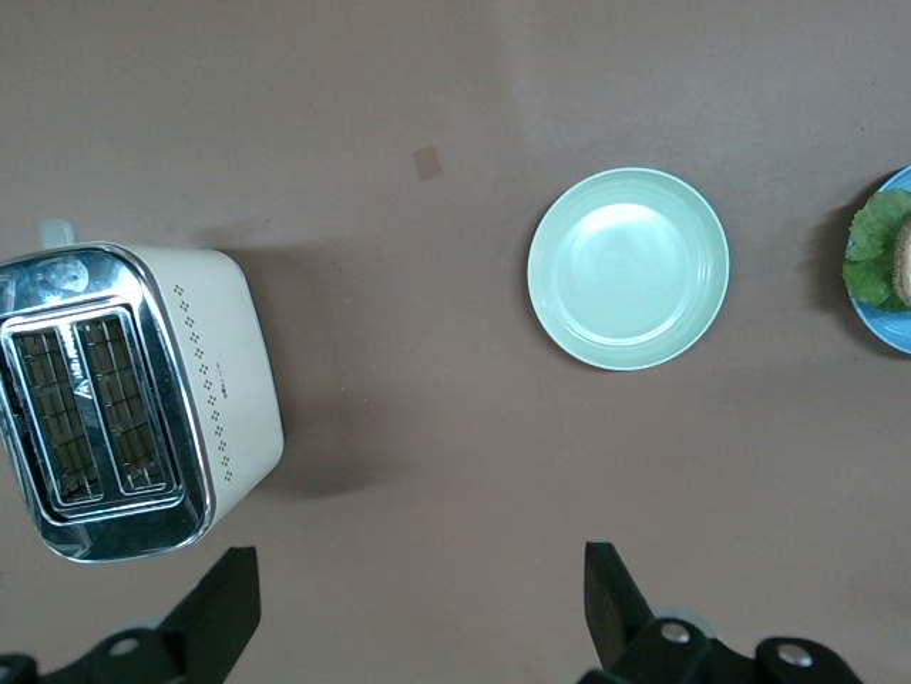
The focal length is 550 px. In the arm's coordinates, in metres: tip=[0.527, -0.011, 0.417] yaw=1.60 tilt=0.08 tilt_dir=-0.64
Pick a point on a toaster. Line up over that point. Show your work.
Toaster: pixel (127, 392)
Where the gripper would land: (471, 344)
Offset right in the picture ≈ -0.266 m
Offset up in the picture ≈ -0.009 m
Picture right, in the arm's axes = (cos(yaw), sin(yaw)) = (cos(1.60), sin(1.60)) = (-0.029, 1.000)
Picture up, in the arm's axes = (-sin(yaw), cos(yaw)) = (-1.000, -0.029)
Move = offset right × picture right + offset up × picture up = -0.266 × (-0.029, 1.000) + (-0.009) × (-1.000, -0.029) = (0.017, -0.266) m
New position = tip + move = (0.527, -0.011) + (0.017, -0.266) = (0.544, -0.277) m
Length of the move = √(0.017² + (-0.266)²) = 0.267 m
Already lined up (within 0.02 m)? 0.267 ≥ 0.02, so no
